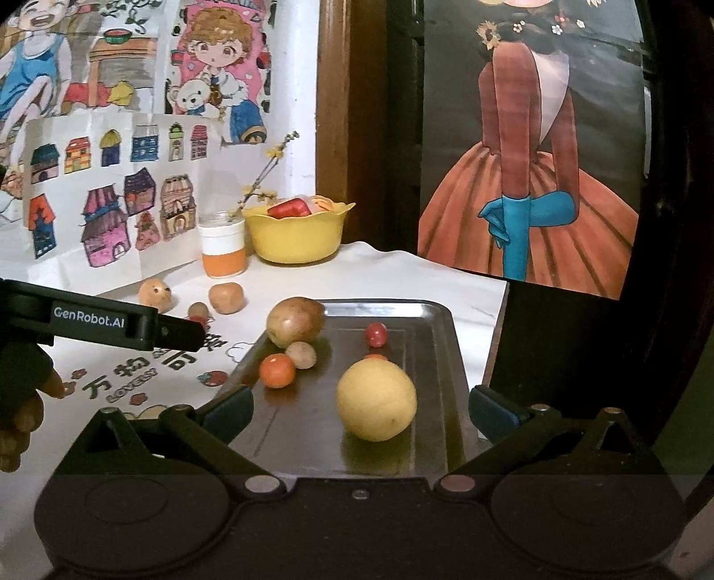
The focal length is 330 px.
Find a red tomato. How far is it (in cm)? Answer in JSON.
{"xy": [276, 373], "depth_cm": 27.8}
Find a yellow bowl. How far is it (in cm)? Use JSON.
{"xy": [311, 238], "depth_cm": 55.8}
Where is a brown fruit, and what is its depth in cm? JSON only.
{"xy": [296, 319], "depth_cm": 32.5}
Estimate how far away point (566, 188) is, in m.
0.670
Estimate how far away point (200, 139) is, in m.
0.476
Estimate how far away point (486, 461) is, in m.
0.063
